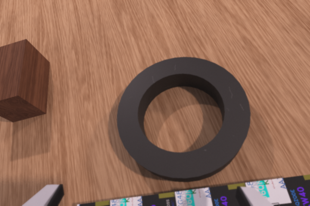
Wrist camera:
need to line the fingers up with the block at (x=16, y=82), which way, left or right? Reply in plain English.
Answer:
My answer: left.
Report the block at (x=16, y=82)'s offset above or below the gripper's aim line in the gripper's own frame. Reply in plain English.
Answer:
Approximately 1.5 inches up.
